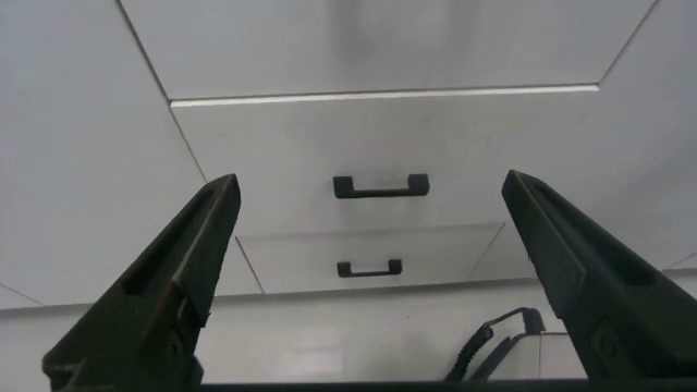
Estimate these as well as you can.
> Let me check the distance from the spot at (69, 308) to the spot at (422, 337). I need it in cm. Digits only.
68.9
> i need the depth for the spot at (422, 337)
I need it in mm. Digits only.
649
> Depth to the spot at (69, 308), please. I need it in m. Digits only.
0.689
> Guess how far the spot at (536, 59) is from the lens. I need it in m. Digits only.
0.275
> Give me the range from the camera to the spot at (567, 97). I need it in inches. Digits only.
12.1
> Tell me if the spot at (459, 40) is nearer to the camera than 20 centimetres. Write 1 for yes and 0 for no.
0
